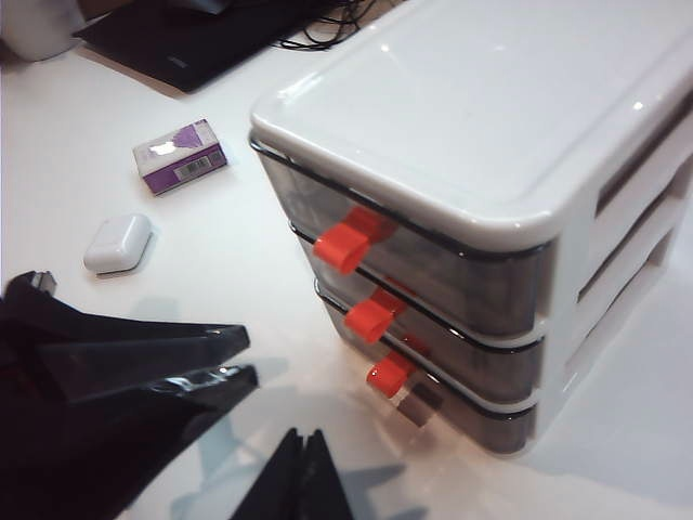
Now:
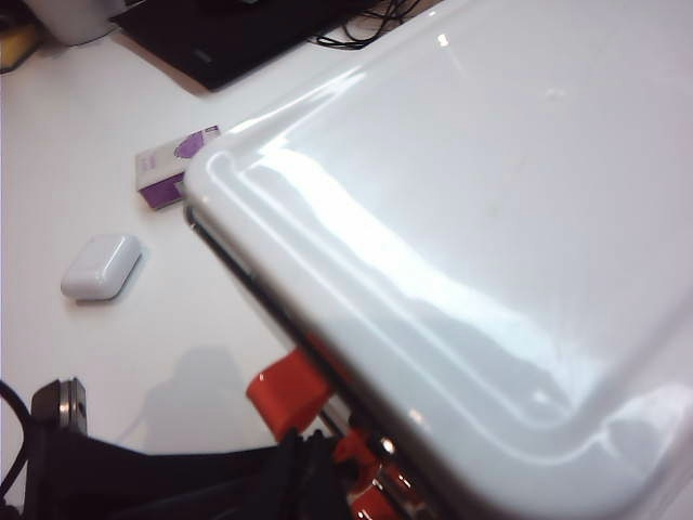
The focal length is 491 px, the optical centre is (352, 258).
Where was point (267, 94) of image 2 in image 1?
[242, 92]
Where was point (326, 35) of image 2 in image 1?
[289, 39]
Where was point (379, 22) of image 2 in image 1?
[336, 26]
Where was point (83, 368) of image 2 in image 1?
hidden
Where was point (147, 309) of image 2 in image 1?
[167, 273]
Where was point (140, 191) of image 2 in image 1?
[143, 178]
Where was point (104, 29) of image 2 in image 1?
[66, 45]
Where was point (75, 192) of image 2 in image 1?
[73, 188]
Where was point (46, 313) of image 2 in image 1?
[70, 288]
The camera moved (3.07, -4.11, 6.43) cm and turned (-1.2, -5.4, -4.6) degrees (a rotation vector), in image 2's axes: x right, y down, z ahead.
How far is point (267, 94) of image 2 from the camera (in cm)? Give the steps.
Same point in image 1: (242, 92)
Lens distortion: small
Corrected for the turn = (242, 92) rotated by (1.2, 5.4, 4.6) degrees = (303, 77)
Disparity in x = 303 − 267 = 36 px
Pixels from centre = 303 − 352 = -49 px
Depth = (focal length × move right − pixels from centre × move ahead) / disparity = (491 × 3.07 − (-49) × 6.43) / 36 = (1507.37 − (-315.07)) / 36 = 1822.44 / 36 = 50.6 cm
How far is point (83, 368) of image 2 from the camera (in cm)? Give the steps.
Same point in image 1: hidden, so can't triangulate
Depth ≈ 31.2 cm
